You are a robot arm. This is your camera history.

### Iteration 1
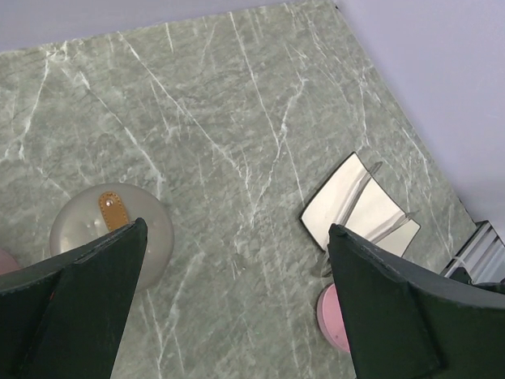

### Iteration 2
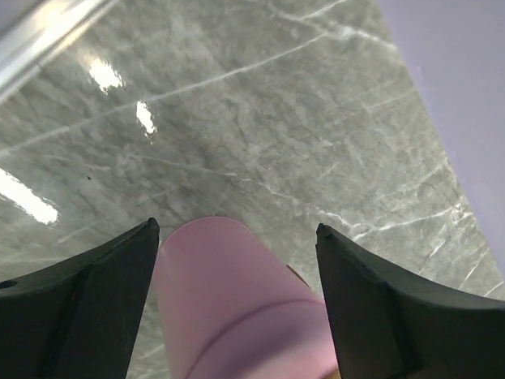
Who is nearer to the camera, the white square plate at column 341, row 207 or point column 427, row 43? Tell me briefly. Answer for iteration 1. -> The white square plate at column 341, row 207, I think.
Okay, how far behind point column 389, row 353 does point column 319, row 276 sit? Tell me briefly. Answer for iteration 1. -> Something like 465 millimeters.
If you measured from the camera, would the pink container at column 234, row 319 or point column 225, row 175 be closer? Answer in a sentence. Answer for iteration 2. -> The pink container at column 234, row 319 is the nearer one.
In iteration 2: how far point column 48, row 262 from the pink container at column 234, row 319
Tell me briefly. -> approx 178 millimeters
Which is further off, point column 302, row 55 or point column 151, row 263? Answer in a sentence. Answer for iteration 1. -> I'd go with point column 302, row 55.
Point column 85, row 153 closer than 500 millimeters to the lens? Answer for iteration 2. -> yes
